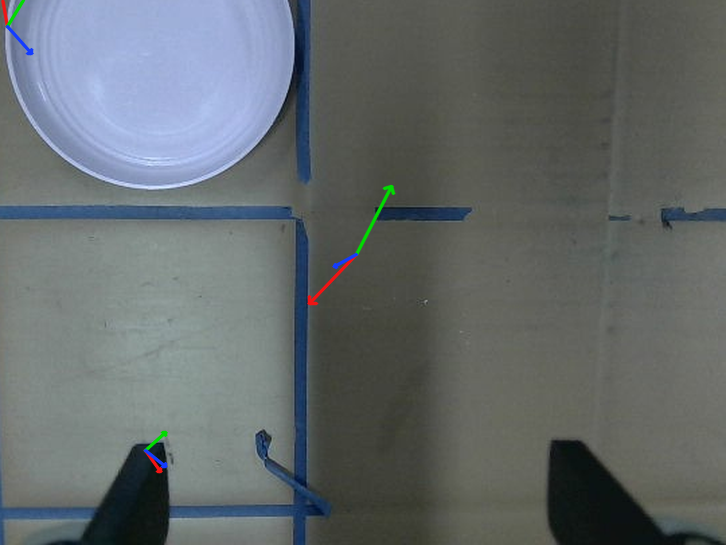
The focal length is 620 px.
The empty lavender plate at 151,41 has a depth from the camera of 46 cm.
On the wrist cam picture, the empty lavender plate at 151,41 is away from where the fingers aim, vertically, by 16 cm up.
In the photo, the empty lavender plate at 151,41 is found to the left of the gripper.
